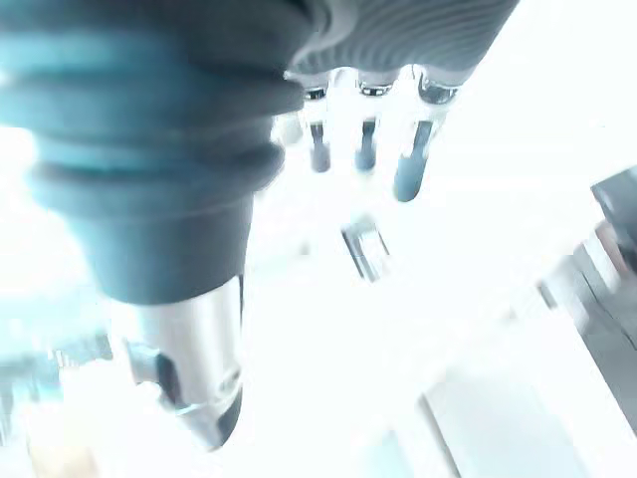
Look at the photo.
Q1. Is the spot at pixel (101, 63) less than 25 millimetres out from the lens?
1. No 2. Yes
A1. 1.

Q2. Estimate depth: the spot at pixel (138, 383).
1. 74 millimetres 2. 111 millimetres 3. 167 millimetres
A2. 1.

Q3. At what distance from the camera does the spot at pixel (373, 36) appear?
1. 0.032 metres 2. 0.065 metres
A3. 2.

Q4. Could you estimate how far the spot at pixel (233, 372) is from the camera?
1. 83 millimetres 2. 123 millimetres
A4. 1.

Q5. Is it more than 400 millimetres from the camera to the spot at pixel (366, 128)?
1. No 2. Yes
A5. 1.

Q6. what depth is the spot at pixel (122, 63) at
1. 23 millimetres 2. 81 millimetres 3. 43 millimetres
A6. 3.

